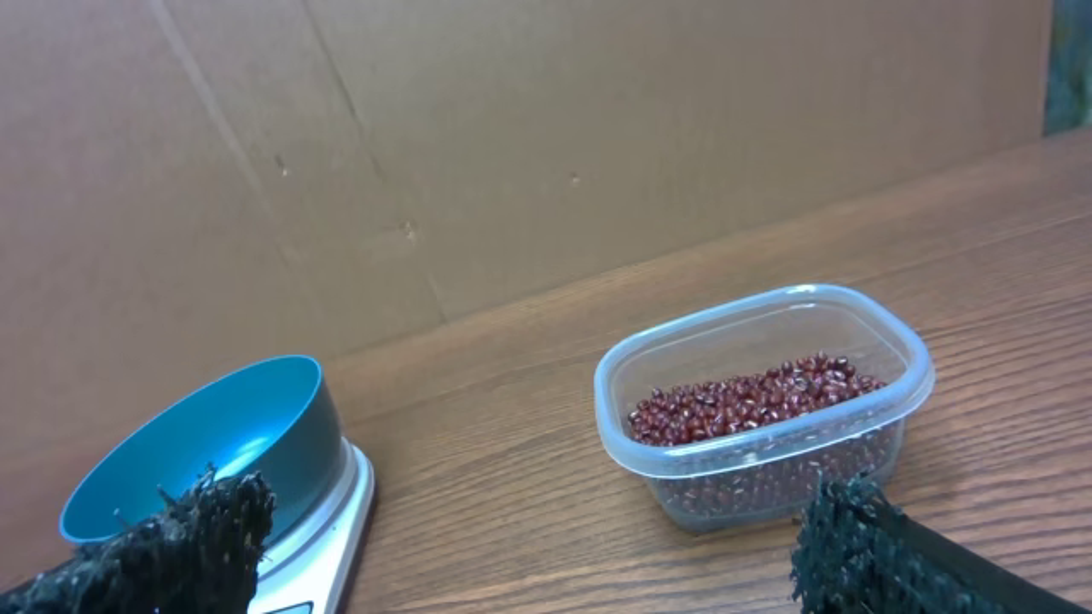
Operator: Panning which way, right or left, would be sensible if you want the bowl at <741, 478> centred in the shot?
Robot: right
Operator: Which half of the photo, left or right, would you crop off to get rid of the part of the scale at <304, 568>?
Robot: left
